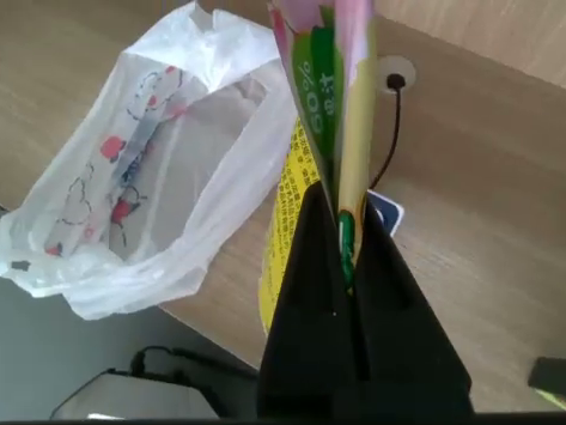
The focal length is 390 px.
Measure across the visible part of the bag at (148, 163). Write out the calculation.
Physical size ≈ 20.7 cm
Opposite edges: (85, 117), (237, 228)
Apparent size = √((237 − 85)² + (228 − 117)²) = 188 px
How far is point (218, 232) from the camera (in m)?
0.436
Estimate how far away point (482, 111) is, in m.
0.492
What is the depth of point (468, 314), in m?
0.423
